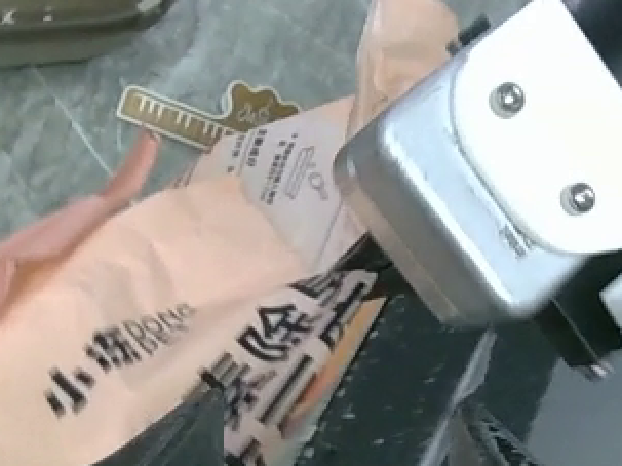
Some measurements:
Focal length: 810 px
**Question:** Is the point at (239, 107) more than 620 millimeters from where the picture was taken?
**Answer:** Nope.

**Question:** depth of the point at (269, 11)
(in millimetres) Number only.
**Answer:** 524

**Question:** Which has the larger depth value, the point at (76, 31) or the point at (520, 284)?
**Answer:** point at (76, 31)

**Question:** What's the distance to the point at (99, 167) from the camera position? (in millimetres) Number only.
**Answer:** 440

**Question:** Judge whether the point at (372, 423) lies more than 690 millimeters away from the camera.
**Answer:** Nope.

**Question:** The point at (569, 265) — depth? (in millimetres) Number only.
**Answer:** 127

